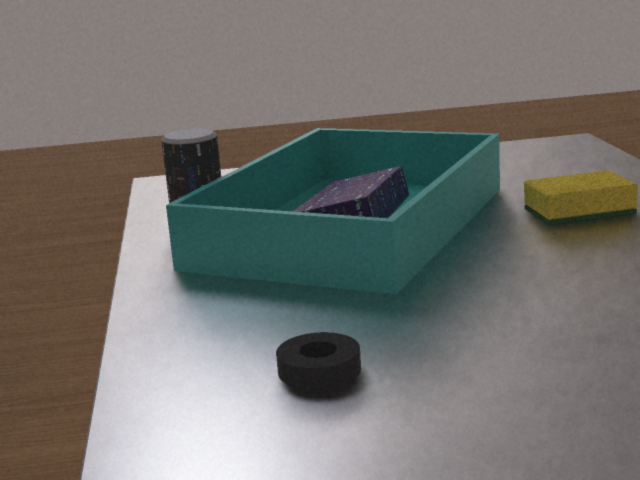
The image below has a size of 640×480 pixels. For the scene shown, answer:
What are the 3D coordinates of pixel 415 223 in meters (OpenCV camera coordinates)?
(0.097, -0.017, 1.004)

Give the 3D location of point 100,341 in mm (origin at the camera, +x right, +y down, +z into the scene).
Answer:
(-658, 304, 2956)

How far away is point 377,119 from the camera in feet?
18.944

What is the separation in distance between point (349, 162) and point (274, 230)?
38.0 centimetres

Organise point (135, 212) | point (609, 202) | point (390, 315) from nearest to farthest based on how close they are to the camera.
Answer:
point (390, 315)
point (609, 202)
point (135, 212)

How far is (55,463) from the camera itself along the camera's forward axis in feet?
7.538

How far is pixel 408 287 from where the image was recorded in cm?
98.4

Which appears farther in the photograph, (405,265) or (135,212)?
(135,212)

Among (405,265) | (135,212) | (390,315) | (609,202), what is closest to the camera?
(390,315)

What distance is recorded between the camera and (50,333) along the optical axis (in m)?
3.042

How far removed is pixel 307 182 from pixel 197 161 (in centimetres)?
23.2

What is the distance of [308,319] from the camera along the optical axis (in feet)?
3.033

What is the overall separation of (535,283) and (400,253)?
0.136 m

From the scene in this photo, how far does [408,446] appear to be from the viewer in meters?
0.695

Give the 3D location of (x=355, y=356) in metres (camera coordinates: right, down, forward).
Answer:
(0.029, 0.094, 0.798)

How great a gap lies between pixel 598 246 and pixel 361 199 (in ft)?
0.870

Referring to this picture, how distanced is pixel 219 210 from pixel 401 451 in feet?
1.362

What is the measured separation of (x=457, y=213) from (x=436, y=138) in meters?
0.196

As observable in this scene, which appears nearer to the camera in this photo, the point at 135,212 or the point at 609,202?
the point at 609,202

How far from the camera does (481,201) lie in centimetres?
121.7

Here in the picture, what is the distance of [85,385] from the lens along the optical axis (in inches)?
105.47

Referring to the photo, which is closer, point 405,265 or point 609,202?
point 405,265

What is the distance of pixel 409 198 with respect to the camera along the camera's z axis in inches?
50.09
